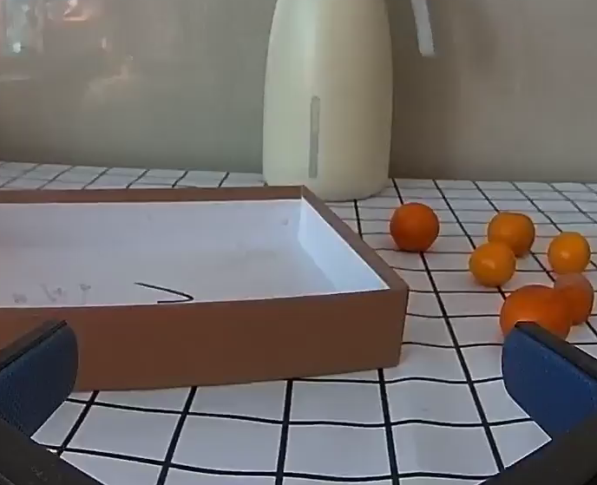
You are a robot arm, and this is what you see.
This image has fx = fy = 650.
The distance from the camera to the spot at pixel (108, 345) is 12.1 inches.
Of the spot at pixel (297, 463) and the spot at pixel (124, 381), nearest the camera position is the spot at pixel (297, 463).
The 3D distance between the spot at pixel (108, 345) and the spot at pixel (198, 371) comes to 1.9 inches.
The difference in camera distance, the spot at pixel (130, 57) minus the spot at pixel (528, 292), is 15.8 inches.
